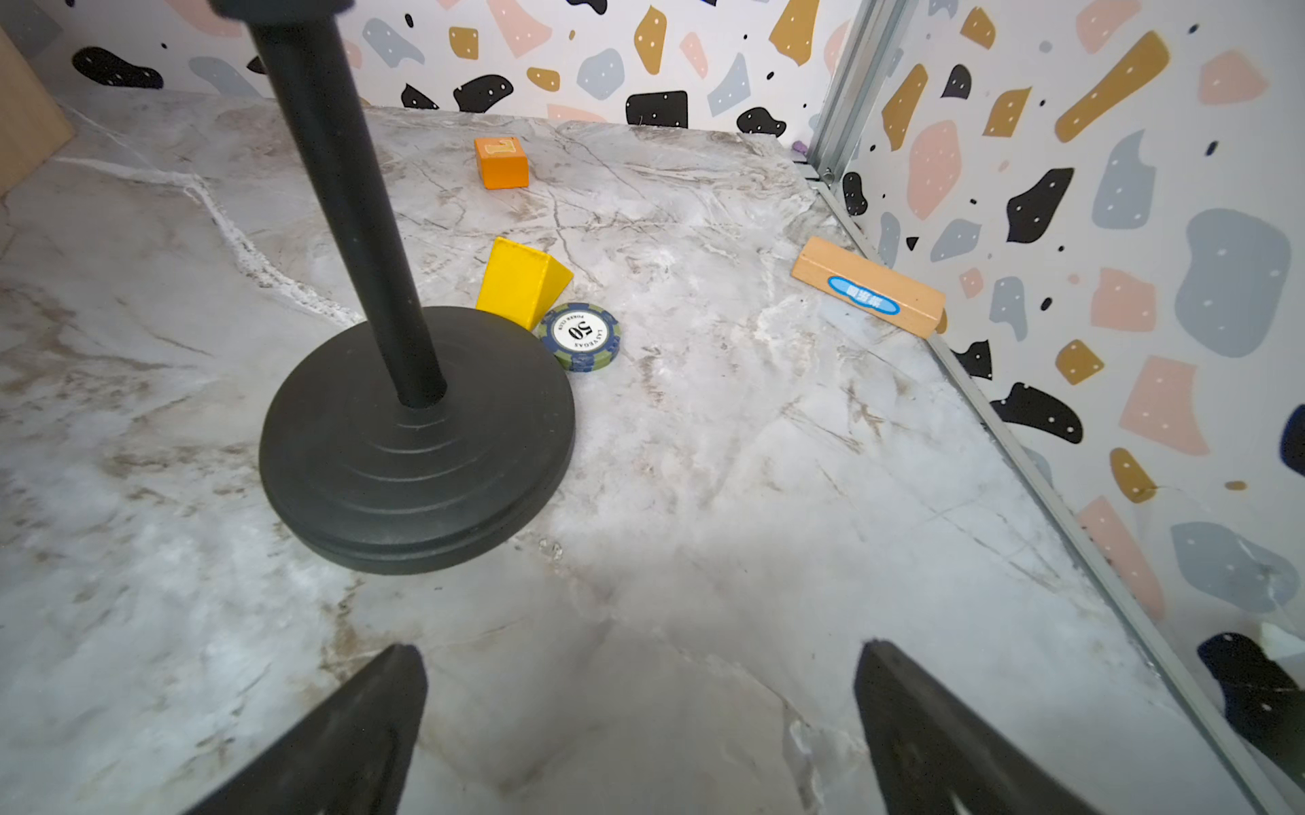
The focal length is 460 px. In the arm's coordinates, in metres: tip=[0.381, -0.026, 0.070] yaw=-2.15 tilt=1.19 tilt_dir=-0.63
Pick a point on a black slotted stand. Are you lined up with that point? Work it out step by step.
Black slotted stand: at (414, 451)
Spot straight below the gripper: (623, 720)
Offset right in the picture ≈ -0.078 m
Offset up in the picture ≈ 0.068 m
Picture right, in the arm's axes = (cos(yaw), sin(yaw)) = (cos(-2.15), sin(-2.15)) = (-0.547, -0.837)
Picture up, in the arm's axes = (-sin(yaw), cos(yaw)) = (0.837, -0.547)
Move = offset right × picture right + offset up × picture up = -0.078 × (-0.547, -0.837) + 0.068 × (0.837, -0.547) = (0.100, 0.028) m
Target = tip + move = (0.381, -0.026) + (0.100, 0.028) = (0.481, 0.002) m
Distance to move = √(0.100² + 0.028²) = 0.104 m
Lined up (within 0.02 m)? 0.104 ≥ 0.02, so no
